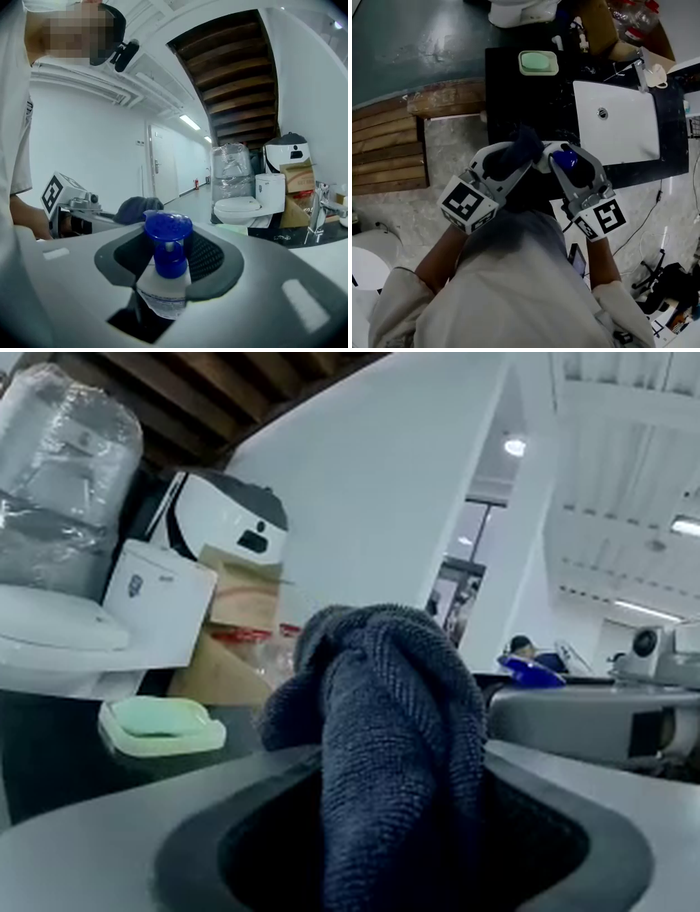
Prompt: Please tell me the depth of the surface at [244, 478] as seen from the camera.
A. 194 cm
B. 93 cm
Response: A

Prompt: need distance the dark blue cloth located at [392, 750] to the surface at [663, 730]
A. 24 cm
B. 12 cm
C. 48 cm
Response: B

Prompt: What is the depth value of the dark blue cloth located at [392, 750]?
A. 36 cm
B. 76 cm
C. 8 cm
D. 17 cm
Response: C

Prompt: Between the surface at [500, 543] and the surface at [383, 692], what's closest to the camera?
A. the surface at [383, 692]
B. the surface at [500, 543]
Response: A

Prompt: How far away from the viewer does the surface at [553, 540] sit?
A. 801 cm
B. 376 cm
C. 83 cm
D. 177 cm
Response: B

